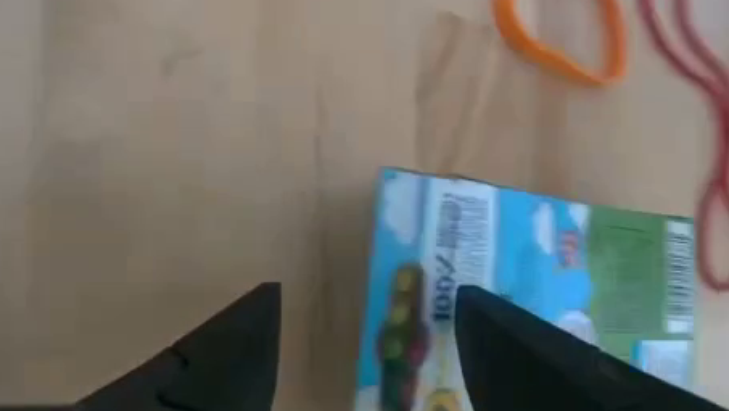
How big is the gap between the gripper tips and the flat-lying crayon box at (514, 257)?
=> 34 millimeters
